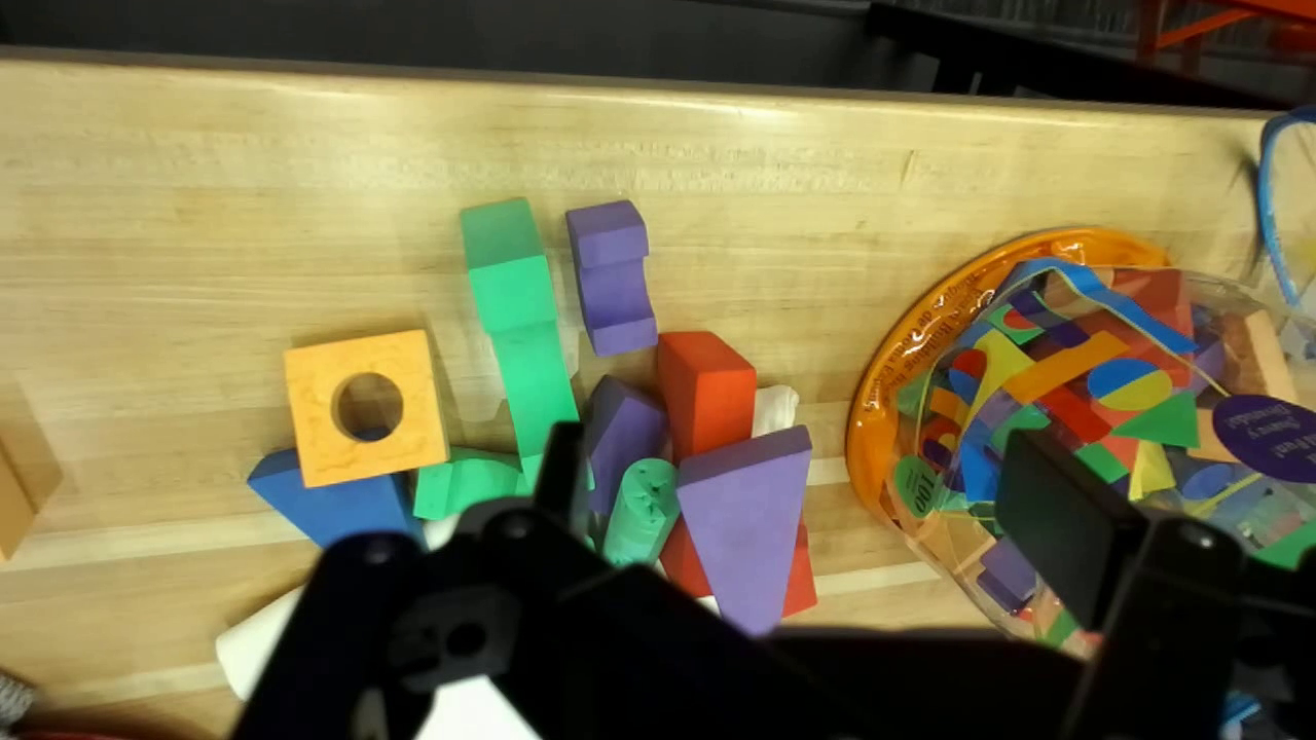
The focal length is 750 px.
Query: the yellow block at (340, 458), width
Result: 7.5 centimetres.
